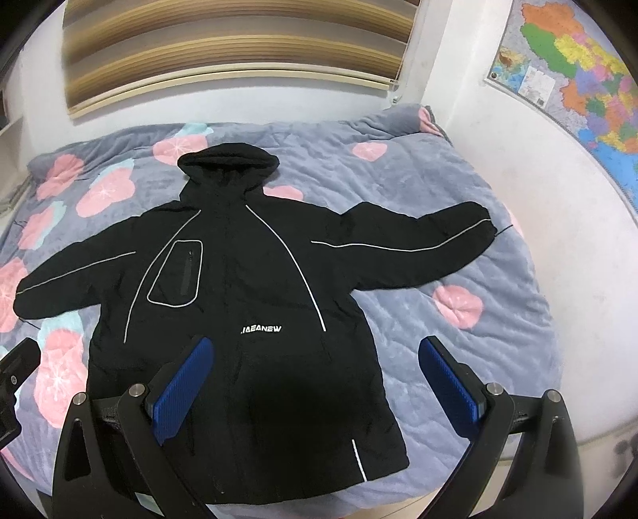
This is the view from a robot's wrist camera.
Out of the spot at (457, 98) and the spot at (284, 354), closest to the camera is the spot at (284, 354).
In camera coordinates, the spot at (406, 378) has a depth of 0.382 meters.
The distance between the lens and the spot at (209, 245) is 0.471 meters.
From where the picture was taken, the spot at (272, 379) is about 0.337 meters away.
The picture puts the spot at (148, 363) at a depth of 0.304 meters.
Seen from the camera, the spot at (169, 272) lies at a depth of 0.415 meters.
